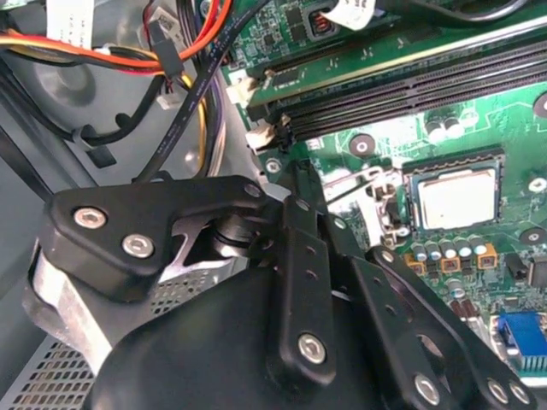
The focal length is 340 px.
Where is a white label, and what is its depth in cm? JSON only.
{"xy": [69, 16], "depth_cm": 10.1}
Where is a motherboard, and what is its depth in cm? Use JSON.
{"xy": [419, 120], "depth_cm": 14.7}
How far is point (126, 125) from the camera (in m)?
0.178
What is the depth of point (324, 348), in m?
0.066
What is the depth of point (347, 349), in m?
0.076
